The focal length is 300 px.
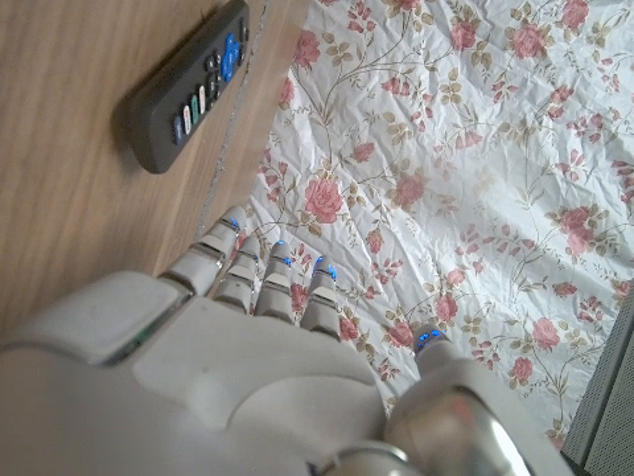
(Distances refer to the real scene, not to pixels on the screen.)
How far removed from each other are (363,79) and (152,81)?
510 millimetres

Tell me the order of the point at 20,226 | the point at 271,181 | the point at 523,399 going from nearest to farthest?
the point at 20,226
the point at 271,181
the point at 523,399

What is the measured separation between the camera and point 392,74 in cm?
57.9

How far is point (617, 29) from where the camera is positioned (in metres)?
0.597

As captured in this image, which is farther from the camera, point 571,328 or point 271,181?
point 571,328

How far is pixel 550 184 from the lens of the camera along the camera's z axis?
0.622m

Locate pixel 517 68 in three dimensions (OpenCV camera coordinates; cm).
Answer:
(37.7, -29.6, 58.7)

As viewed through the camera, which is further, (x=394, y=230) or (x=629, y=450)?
(x=629, y=450)

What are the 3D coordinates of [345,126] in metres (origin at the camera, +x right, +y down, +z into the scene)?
(0.054, -0.201, 0.588)

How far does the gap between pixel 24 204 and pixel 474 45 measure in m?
0.705

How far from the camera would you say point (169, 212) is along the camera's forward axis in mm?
229

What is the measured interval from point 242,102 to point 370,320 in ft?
1.478

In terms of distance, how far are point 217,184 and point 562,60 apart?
2.211ft

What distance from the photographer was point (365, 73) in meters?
0.578

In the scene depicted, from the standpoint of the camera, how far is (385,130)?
58.9 centimetres

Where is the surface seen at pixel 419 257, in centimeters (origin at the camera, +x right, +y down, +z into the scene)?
(20.8, 3.7, 61.3)

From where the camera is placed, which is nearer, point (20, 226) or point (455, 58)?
point (20, 226)

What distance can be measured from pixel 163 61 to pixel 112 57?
0.041 m

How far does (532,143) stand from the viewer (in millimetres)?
609

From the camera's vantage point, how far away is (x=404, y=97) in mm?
584

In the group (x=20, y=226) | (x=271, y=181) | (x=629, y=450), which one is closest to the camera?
(x=20, y=226)

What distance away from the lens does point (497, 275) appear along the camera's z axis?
0.635 m

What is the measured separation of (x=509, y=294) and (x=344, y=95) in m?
0.509
